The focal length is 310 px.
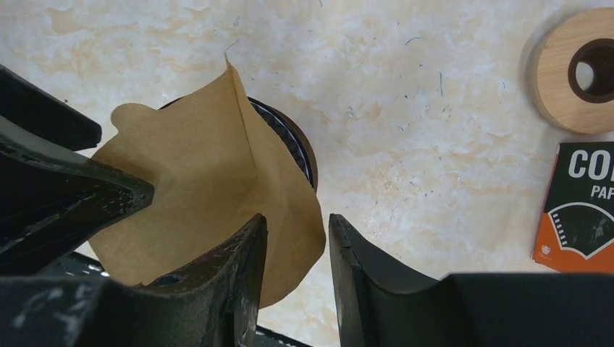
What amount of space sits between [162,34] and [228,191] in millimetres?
271

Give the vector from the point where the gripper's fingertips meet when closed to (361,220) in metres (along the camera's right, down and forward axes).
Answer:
(0.065, 0.029, 0.202)

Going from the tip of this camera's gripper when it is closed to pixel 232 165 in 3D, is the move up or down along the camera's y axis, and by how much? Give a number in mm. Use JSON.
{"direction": "up", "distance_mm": 25}

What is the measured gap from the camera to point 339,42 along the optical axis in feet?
1.085

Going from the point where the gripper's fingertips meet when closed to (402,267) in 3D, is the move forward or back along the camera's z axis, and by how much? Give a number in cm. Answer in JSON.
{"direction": "back", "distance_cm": 6.4}

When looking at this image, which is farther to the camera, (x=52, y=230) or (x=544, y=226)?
(x=544, y=226)

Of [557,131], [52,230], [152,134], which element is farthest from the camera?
[557,131]

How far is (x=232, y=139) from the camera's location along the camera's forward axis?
0.141 metres

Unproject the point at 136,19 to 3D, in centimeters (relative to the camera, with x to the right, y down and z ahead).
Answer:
(-18.4, -16.9, 33.4)

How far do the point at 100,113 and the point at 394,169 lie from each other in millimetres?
332

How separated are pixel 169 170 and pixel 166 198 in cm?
1.5

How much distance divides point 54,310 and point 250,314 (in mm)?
79

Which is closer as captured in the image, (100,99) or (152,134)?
(152,134)

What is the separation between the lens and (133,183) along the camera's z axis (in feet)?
0.436

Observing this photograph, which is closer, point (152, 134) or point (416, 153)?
point (152, 134)

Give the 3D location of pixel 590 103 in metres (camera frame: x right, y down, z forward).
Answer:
(0.278, -0.071, 0.304)

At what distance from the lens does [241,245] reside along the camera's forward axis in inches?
3.96

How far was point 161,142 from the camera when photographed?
0.449 ft

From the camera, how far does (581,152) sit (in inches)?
11.99

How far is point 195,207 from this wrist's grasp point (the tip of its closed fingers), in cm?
5.1

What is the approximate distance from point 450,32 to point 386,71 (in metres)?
0.078

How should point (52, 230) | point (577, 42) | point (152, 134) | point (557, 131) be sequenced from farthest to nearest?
point (557, 131) → point (577, 42) → point (152, 134) → point (52, 230)

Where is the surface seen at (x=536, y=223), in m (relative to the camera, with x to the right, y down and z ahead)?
(0.256, 0.054, 0.345)

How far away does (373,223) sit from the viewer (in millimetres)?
351

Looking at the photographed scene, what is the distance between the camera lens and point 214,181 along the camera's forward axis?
14.9 cm

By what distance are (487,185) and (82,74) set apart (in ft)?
1.522

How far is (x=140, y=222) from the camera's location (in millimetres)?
153
